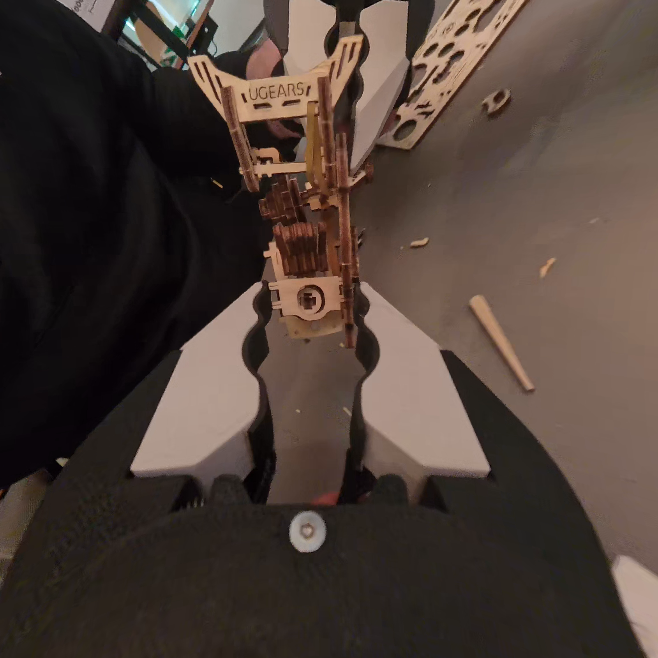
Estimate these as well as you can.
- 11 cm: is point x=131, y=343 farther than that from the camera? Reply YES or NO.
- YES
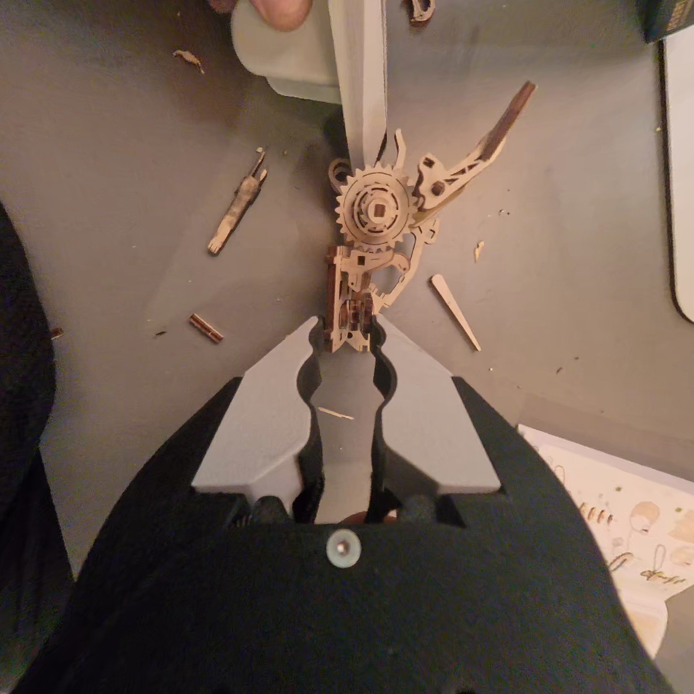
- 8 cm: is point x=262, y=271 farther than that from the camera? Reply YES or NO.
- YES
